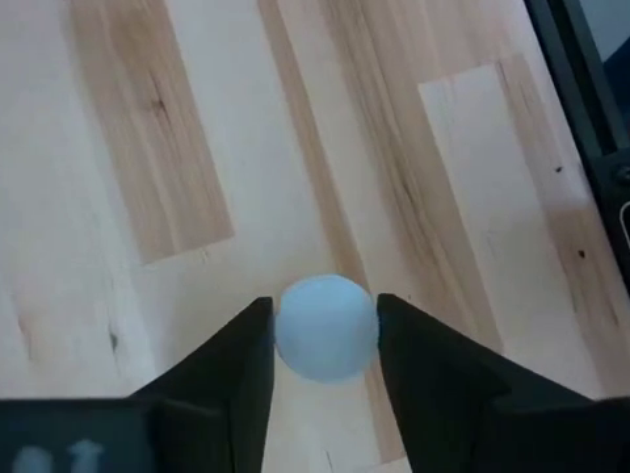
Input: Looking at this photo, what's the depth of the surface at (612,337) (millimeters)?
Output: about 174 mm
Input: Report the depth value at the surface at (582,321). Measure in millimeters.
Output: about 173 mm
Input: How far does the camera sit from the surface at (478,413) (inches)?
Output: about 2.4 in
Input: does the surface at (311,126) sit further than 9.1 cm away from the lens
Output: yes
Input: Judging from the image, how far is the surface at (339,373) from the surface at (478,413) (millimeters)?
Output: about 47 mm
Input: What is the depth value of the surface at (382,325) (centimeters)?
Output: about 9.9 cm
